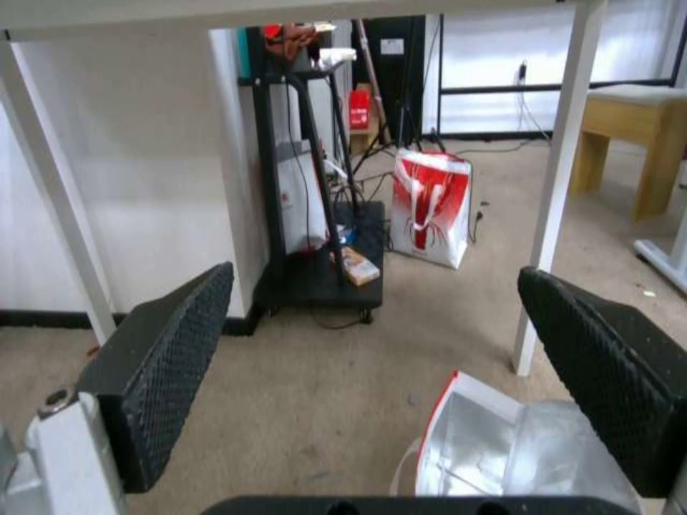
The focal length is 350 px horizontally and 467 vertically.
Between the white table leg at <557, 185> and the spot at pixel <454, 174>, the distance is 0.53 metres.
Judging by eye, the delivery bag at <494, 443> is 0.50 metres from the camera.
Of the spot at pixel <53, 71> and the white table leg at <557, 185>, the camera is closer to the white table leg at <557, 185>.
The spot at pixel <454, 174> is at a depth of 1.23 metres.
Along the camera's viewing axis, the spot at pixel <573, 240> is 1.44 metres out.
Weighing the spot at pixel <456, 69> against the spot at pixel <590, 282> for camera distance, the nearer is the spot at pixel <590, 282>.
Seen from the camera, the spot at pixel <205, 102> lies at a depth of 0.86 metres.
